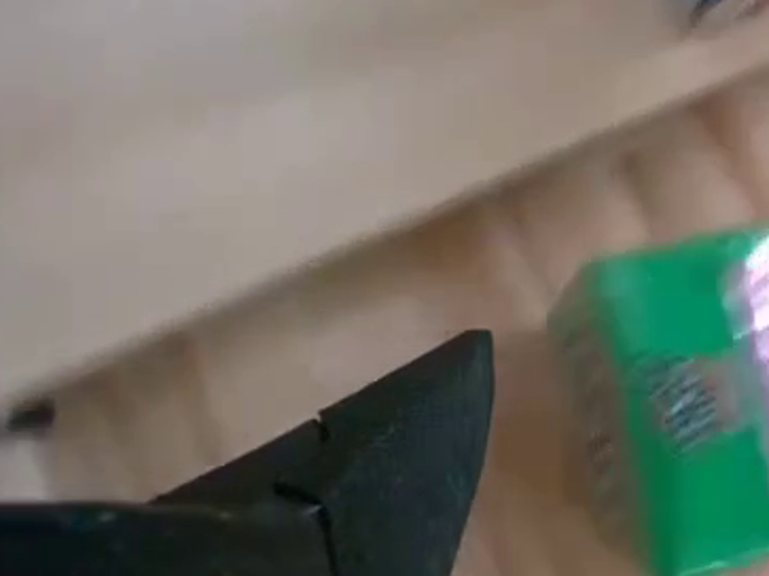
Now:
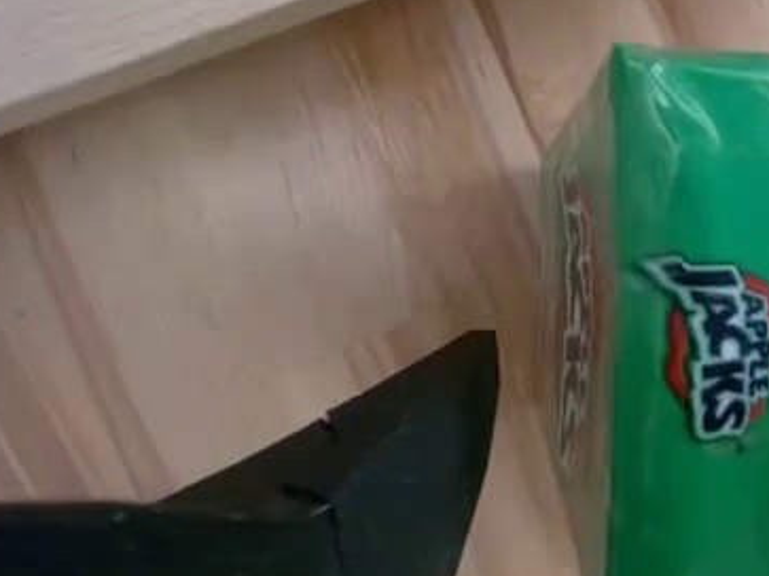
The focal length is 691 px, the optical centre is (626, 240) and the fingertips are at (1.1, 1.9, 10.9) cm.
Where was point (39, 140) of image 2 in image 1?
[202, 338]
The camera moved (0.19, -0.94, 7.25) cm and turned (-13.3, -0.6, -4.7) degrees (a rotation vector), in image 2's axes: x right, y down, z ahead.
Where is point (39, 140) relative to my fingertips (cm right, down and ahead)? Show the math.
Same point in image 1: (202, 338)
Lens distortion: small
Corrected for the turn = (202, 338) rotated by (13.3, 0.6, 4.7) degrees = (212, 142)
Disparity in x = 212 - 39 = 173 px
Pixels from centre = 212 - 626 = -414 px
Depth = (focal length × move right - pixels from centre × move ahead) / disparity = (691 × 0.19 - (-414) × 7.25) / 173 = (131.29 - (-3001.5)) / 173 = 3132.79 / 173 = 18.1 cm
Right of the camera ≈ -15.6 cm
Down from the camera ≈ -2.7 cm
Offset = (right, down, depth) - fingertips = (-15.6, -2.7, 18.1) - (1.1, 1.9, 10.9) = (-16.7, -4.6, 7.2) cm
Between the fingers? no
